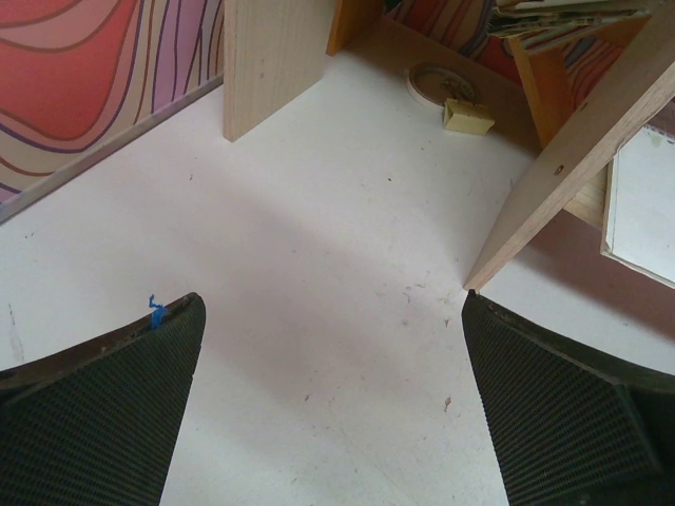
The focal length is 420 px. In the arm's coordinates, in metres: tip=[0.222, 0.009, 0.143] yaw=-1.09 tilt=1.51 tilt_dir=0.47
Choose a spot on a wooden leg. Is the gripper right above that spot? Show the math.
Wooden leg: pixel (636, 89)
Where the gripper would land: (284, 407)
Gap right in the image ≈ 0.151 m
Gap up in the image ≈ 0.120 m
Image right, in the arm's axes = (cos(yaw), sin(yaw)) = (cos(-1.09), sin(-1.09)) = (0.462, -0.887)
Image up, in the arm's axes = (-sin(yaw), cos(yaw)) = (0.887, 0.462)
Move = gap right × image right + gap up × image up = 0.151 × (0.462, -0.887) + 0.120 × (0.887, 0.462) = (0.176, -0.078) m
Target = tip + move = (0.222, 0.009) + (0.176, -0.078) = (0.398, -0.069) m
Distance to move = √(0.176² + (-0.078)²) = 0.193 m
Lined up (within 0.02 m)? 0.193 ≥ 0.02, so no
